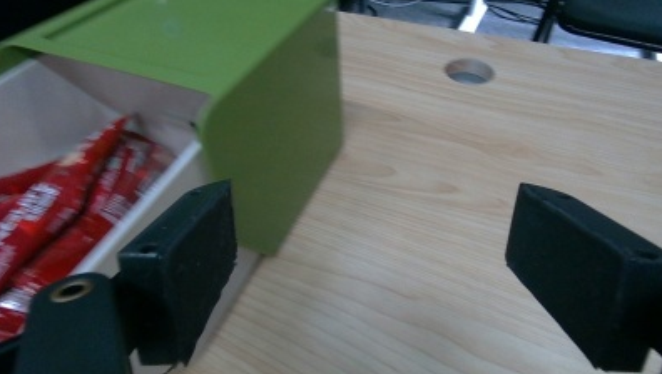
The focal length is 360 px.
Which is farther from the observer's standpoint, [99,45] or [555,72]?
[555,72]

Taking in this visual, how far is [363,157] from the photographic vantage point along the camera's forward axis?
0.983 ft

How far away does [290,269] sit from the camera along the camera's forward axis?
23.7 centimetres

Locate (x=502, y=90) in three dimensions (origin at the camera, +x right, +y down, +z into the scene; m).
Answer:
(0.165, -0.093, 0.347)

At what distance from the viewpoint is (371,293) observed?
0.223 m

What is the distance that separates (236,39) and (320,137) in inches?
3.57

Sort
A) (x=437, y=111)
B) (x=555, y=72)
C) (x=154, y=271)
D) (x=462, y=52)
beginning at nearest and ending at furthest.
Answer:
(x=154, y=271), (x=437, y=111), (x=555, y=72), (x=462, y=52)

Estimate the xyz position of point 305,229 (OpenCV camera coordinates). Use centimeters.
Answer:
(-1.8, 3.0, 25.7)

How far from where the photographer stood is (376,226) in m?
0.255

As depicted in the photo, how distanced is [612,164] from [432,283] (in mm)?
182

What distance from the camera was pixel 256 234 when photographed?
0.692ft

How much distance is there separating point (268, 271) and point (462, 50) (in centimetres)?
32.2

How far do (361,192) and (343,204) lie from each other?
18 millimetres

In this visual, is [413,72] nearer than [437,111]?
No

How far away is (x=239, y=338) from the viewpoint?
0.691 feet

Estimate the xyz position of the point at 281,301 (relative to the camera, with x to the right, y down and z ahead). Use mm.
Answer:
(-30, 70, 223)

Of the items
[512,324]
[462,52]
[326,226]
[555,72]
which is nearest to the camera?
[512,324]

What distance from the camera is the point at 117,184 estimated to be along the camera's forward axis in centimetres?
19.7

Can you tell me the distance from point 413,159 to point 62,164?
0.767 ft

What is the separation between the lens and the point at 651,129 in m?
0.299

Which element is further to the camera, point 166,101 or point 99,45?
point 166,101

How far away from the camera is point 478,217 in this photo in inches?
9.99

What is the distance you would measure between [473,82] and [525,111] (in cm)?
6.6
